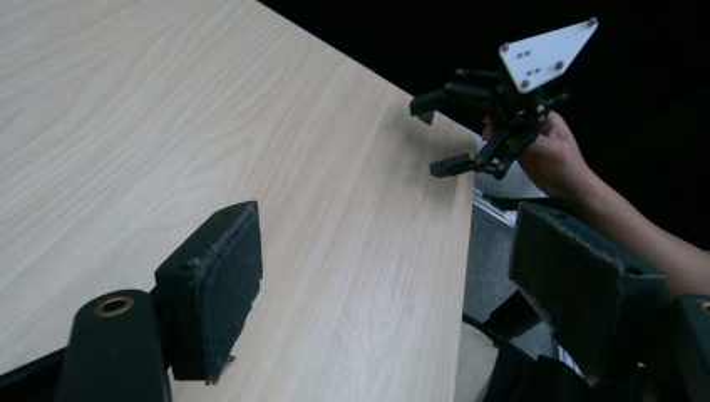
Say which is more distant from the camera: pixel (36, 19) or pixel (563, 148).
Pixel (563, 148).
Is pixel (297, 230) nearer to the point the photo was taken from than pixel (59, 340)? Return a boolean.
False
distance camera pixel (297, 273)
About 27.7 centimetres.
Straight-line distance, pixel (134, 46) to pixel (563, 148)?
About 44.1 centimetres.
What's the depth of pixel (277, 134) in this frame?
About 35.2 centimetres.
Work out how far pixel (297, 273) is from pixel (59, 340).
About 14.3 centimetres.
